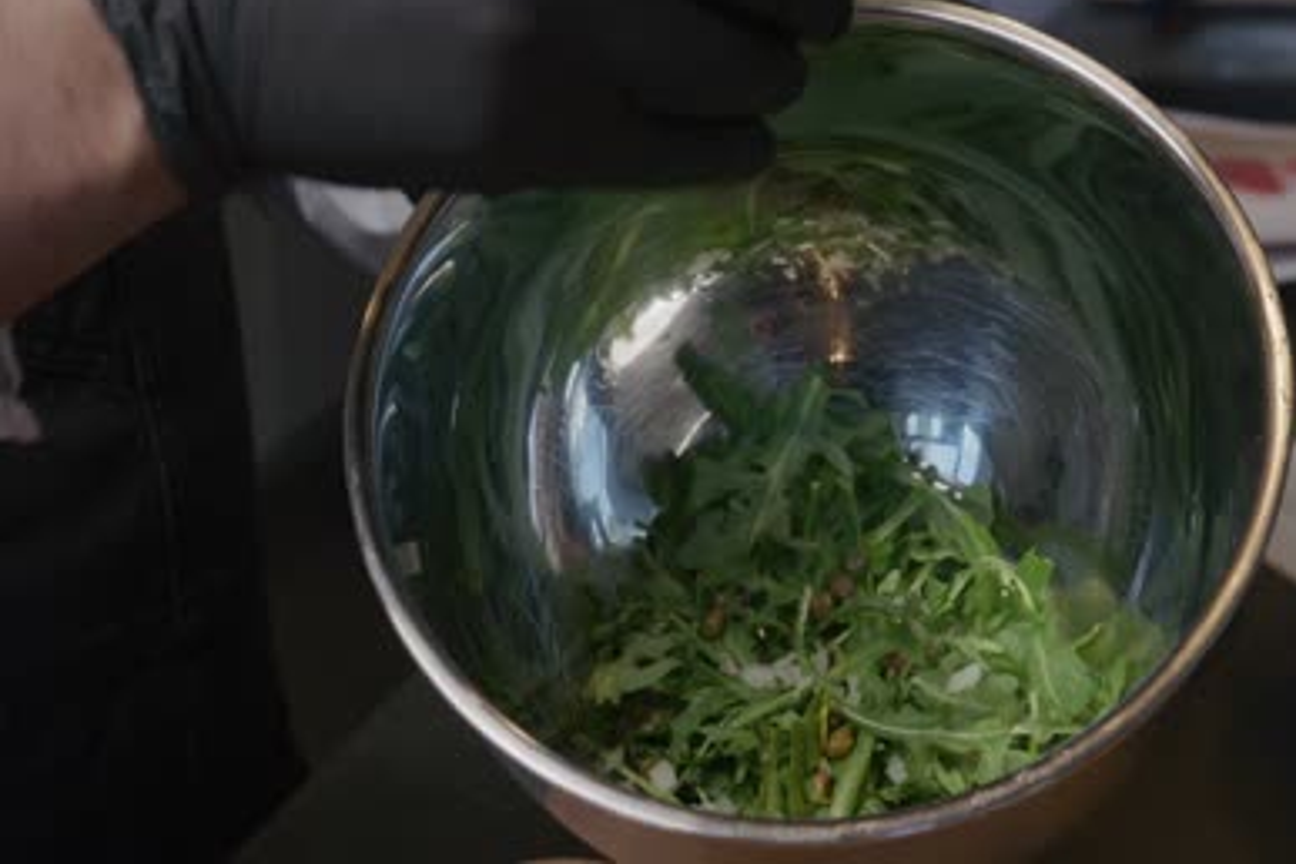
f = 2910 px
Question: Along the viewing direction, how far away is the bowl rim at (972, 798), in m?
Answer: Looks like 0.770 m.

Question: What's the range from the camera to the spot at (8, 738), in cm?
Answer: I'd say 105.1 cm.

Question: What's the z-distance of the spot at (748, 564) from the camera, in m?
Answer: Around 0.923 m.

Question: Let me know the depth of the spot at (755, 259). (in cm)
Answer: I'd estimate 94.2 cm.

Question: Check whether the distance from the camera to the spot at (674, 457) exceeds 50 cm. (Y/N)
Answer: Y

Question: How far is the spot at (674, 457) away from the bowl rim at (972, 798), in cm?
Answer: Estimated: 21.4 cm.

